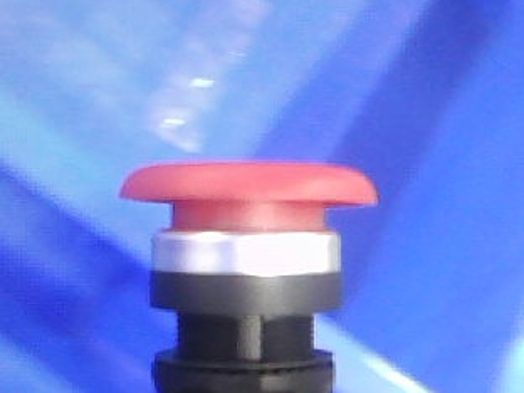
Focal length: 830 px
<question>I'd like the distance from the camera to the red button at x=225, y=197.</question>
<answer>Maybe 11.2 centimetres.</answer>
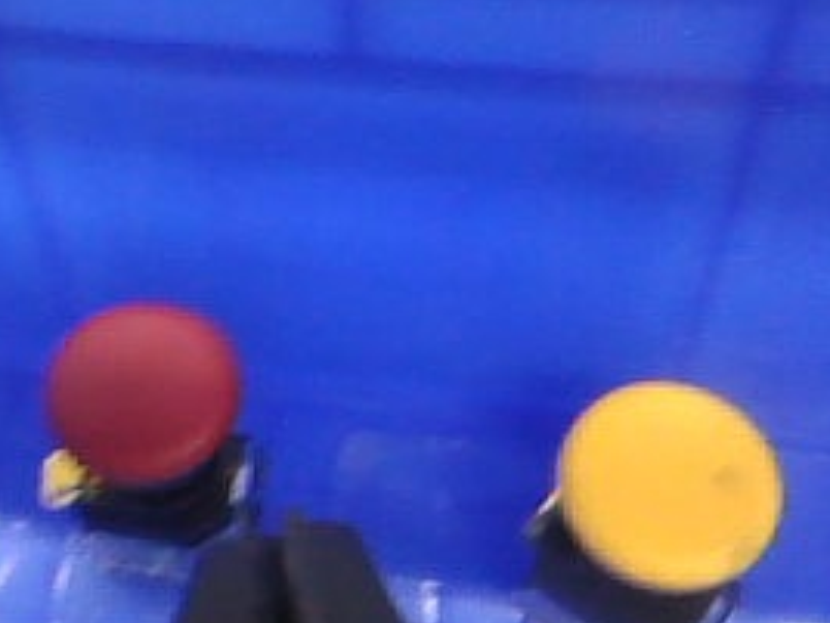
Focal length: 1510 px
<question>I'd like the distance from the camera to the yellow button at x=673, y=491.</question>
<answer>Maybe 26.3 centimetres.</answer>
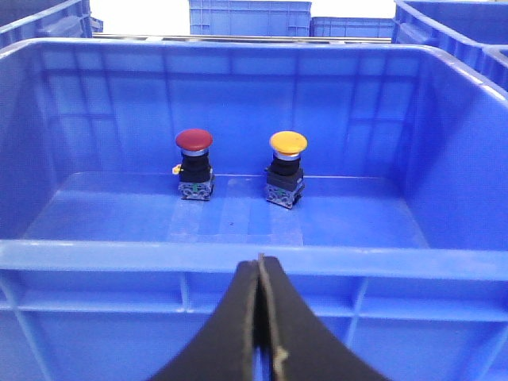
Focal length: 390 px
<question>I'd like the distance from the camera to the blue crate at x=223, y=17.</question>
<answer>Maybe 113.1 centimetres.</answer>
